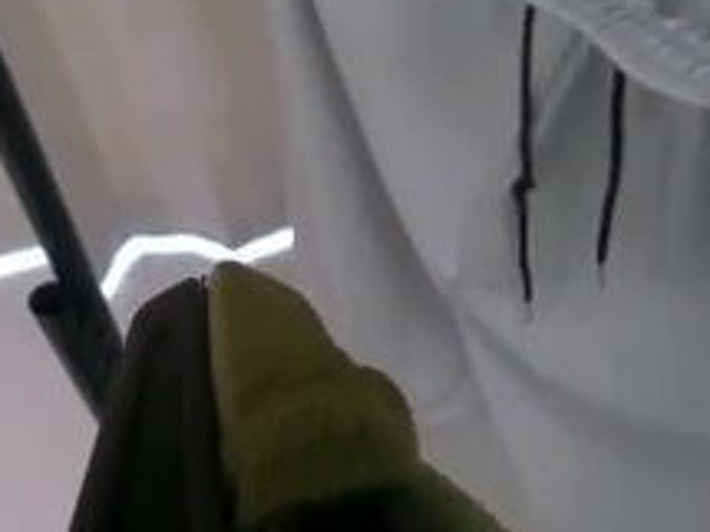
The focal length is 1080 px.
> Tell me how far it is between the spot at pixel (586, 414) and the spot at pixel (18, 470).
[A] 0.92 m [B] 1.52 m
A
> Less than 0.3 m from the camera: is that where the spot at pixel (586, 414) is?
[A] No [B] Yes
A
> between the spot at pixel (252, 31) and the spot at pixel (579, 391) which is further from camera
[A] the spot at pixel (579, 391) [B] the spot at pixel (252, 31)
B
> please estimate depth for the spot at pixel (64, 94)
[A] 2.52 m [B] 1.30 m
B
